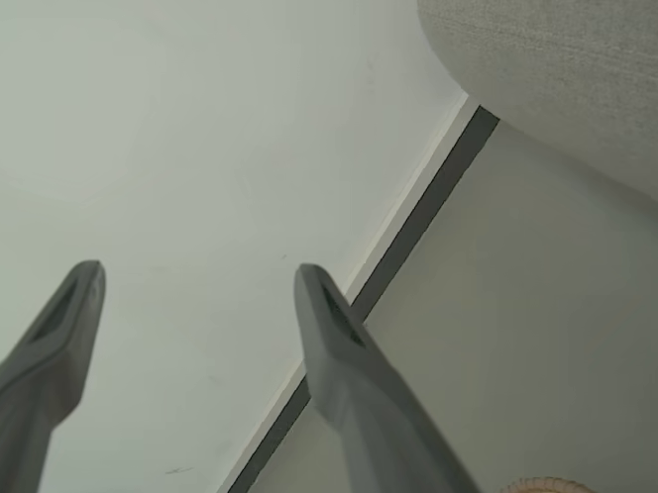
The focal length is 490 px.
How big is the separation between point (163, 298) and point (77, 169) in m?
0.248

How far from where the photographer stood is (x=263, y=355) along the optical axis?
0.867 metres

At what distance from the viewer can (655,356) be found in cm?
50.8

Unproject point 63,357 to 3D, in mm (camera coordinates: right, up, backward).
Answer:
(-45, -19, -76)

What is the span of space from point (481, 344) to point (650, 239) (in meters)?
0.219

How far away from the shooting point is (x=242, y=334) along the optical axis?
825 millimetres

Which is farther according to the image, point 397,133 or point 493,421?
point 397,133

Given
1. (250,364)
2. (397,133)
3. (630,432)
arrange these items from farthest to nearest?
(250,364)
(397,133)
(630,432)

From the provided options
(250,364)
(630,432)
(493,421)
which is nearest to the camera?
(630,432)

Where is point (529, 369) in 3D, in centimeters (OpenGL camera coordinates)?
(21.9, -13.9, -60.9)

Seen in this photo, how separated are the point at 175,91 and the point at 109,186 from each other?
0.160 m

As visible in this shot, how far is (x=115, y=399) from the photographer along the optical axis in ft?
2.685

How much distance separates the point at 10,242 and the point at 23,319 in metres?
0.143

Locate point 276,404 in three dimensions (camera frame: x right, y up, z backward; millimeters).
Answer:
(-99, -301, -925)

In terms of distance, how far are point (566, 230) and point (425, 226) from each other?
0.752 ft

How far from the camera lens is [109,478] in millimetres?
925

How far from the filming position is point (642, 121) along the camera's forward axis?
24.4 cm

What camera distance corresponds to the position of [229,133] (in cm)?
63.7

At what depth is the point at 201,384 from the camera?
0.860m

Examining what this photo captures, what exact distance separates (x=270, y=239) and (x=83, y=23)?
0.391 meters

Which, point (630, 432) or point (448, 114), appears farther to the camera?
point (448, 114)

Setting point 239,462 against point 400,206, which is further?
point 239,462

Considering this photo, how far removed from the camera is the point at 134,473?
3.067 ft
